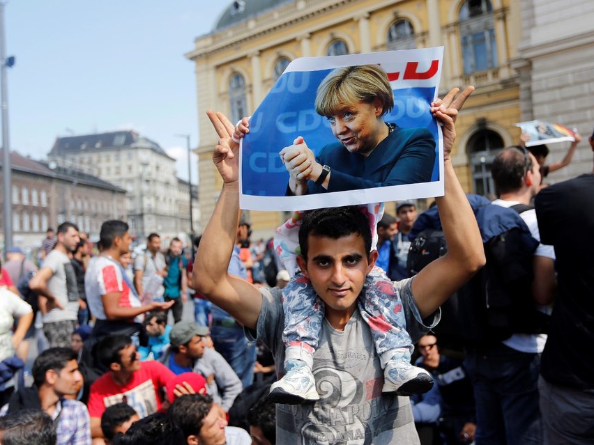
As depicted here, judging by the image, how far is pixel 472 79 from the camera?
73.7 feet

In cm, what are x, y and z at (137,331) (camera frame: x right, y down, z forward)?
(-148, 102, 486)

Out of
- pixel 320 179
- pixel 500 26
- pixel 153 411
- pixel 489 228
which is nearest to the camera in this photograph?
pixel 320 179

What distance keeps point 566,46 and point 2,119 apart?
46.8ft

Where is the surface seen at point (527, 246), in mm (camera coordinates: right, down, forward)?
(1258, 129, 2915)

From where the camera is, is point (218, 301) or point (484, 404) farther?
point (484, 404)

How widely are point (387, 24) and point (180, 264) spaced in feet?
62.7

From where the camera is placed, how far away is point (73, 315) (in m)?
6.07

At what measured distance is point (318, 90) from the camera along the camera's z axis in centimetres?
180

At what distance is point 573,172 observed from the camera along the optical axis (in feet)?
46.2

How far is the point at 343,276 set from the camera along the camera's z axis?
1.79 metres

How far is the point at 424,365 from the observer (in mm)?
4212

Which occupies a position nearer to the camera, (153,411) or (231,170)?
(231,170)

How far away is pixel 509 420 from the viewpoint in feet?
9.78

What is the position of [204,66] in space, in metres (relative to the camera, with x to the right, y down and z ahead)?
(-5.54, -9.36, 31.46)

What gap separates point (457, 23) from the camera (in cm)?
2285

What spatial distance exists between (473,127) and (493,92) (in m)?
1.58

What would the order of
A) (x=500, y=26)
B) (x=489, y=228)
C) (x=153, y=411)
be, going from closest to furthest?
(x=489, y=228)
(x=153, y=411)
(x=500, y=26)

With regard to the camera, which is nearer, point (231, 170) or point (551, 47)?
point (231, 170)

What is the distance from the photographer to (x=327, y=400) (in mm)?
1769

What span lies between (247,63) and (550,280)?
95.3ft

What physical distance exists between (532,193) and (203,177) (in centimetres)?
2818

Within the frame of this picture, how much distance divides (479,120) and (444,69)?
3133 millimetres
